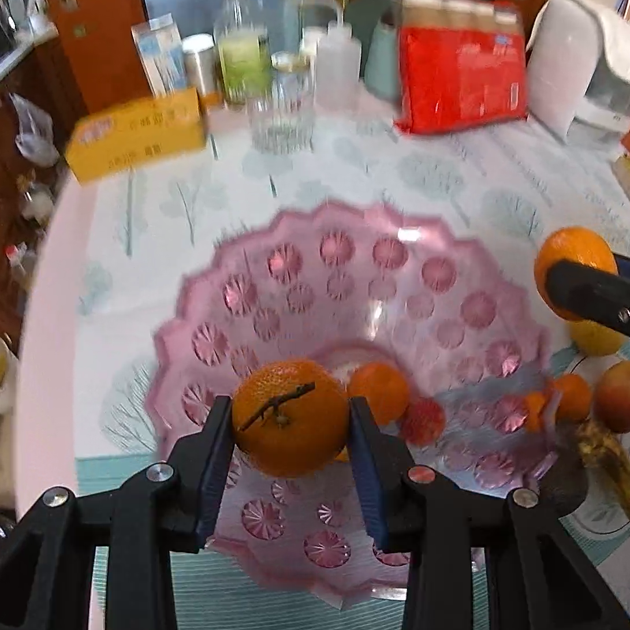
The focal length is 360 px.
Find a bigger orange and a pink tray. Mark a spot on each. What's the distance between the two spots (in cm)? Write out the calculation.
Bigger orange: at (294, 440), depth ≈ 10.1 cm
Pink tray: at (343, 287), depth ≈ 28.5 cm
Offset in the image plane ≈ 7.5 cm
Depth offset = 28.5 − 10.1 = 18.4 cm
Straight-line distance = √(offset in the image plane² + depth offset²) = √(7.5² + 18.4²) = 19.9 cm
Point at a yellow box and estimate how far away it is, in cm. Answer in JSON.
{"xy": [134, 133], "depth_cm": 36.9}
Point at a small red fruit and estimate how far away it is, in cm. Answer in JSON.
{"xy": [423, 422], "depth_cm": 22.3}
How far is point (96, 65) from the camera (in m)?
0.406
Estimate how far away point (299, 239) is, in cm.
27.1
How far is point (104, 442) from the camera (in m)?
0.253
